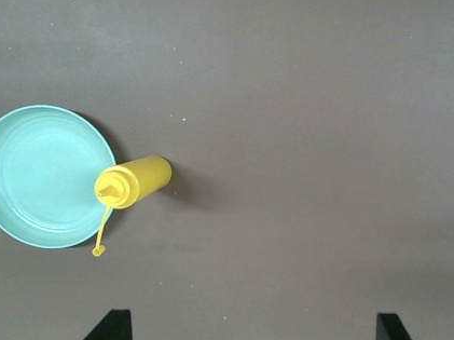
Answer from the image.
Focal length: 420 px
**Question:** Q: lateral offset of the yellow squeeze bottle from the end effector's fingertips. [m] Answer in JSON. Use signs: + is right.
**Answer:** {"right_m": -0.159}

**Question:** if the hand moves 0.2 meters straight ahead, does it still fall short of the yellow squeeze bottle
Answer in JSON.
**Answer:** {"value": true}

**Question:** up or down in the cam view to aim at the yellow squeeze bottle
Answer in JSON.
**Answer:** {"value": "up"}

